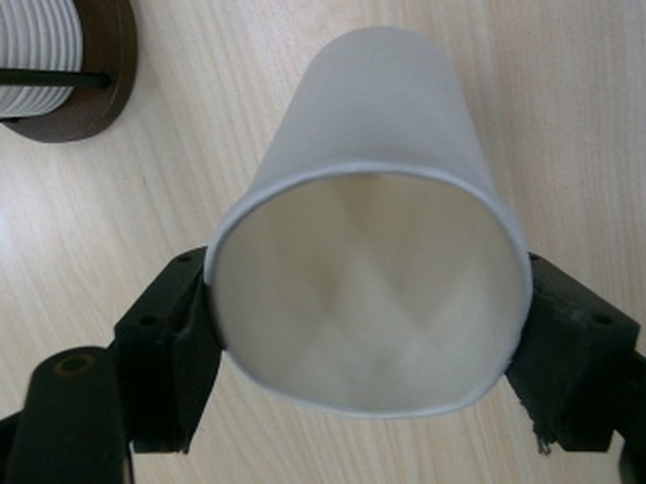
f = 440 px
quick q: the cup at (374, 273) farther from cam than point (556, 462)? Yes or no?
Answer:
no
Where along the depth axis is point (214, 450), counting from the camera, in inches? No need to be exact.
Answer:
11
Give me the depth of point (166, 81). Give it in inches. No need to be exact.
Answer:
8
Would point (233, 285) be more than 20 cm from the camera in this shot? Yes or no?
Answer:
no
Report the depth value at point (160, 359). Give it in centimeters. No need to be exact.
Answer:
7
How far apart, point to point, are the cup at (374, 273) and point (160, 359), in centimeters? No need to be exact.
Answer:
7
